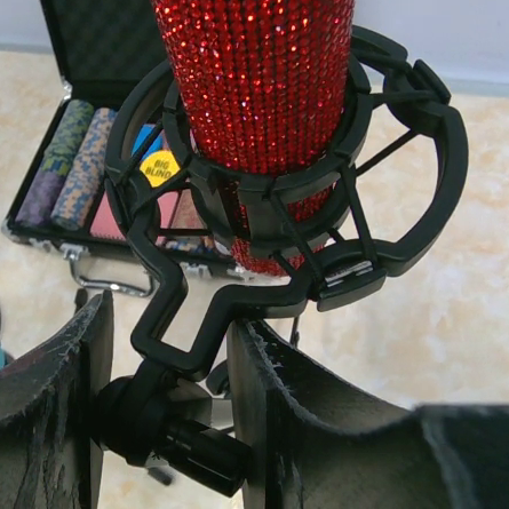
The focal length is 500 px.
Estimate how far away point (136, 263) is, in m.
0.541
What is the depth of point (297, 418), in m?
0.061
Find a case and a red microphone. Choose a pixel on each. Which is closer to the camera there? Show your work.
Case: at (105, 40), depth ≈ 59.5 cm
Red microphone: at (254, 16), depth ≈ 8.8 cm
Depths: 8.8 < 59.5
Closer: red microphone
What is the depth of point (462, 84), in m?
0.551
